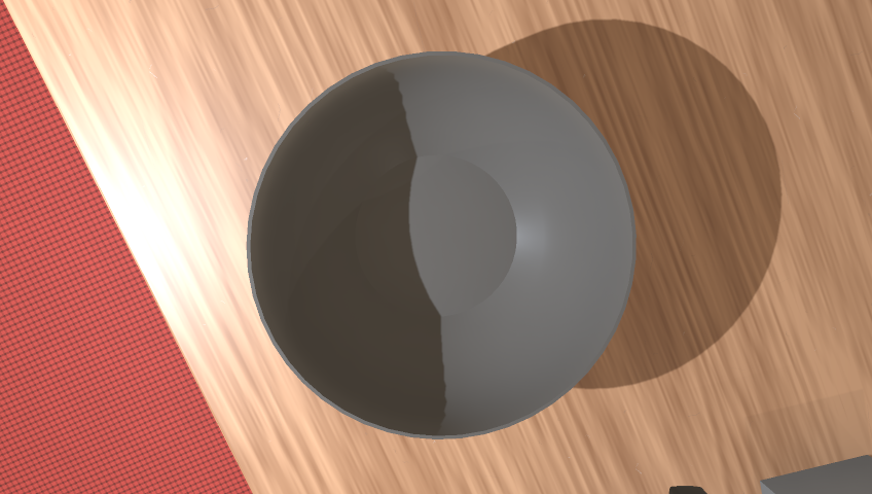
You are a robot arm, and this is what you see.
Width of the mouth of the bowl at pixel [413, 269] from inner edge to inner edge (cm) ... 17.7
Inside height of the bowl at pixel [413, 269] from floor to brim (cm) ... 7.2
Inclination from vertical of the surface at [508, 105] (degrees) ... 28
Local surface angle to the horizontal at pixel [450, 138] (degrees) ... 37
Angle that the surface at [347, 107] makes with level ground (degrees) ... 68
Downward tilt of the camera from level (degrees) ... 83
